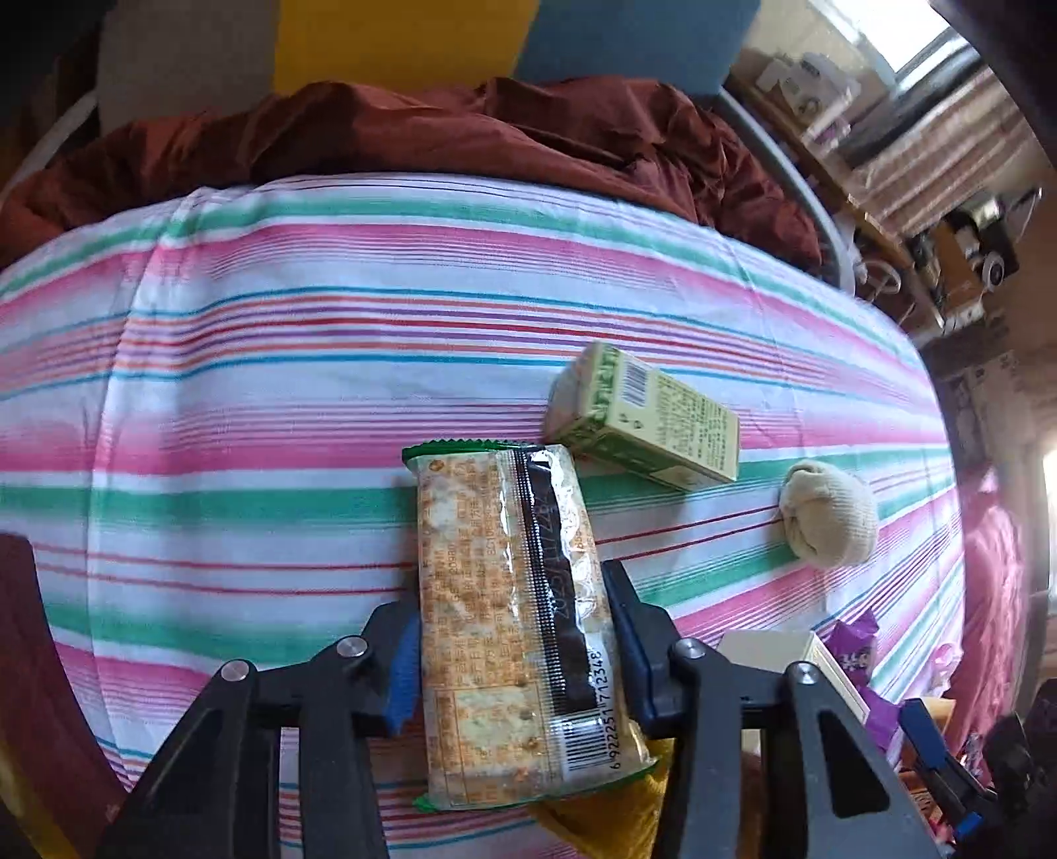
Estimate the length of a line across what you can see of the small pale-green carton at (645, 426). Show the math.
True size ≈ 3.9 cm
Edges: (631, 471), (664, 372)
Size in the image = √((664 - 631)² + (471 - 372)²) = 104 px
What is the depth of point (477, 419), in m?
0.144
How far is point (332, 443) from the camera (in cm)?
12.6
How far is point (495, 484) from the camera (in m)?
0.115
